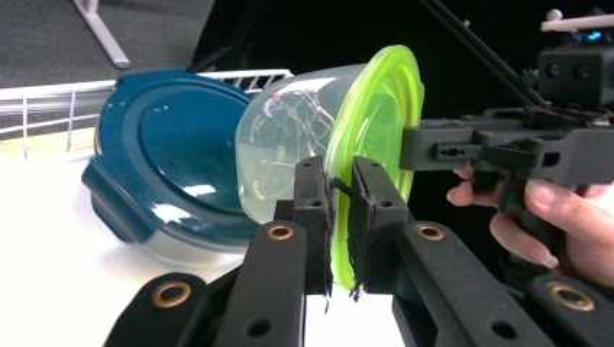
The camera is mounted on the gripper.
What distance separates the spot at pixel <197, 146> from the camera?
~20.2 cm
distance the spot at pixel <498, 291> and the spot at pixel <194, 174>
~16.7 cm
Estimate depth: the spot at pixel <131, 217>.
~15.6 cm
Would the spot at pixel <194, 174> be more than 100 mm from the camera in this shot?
yes
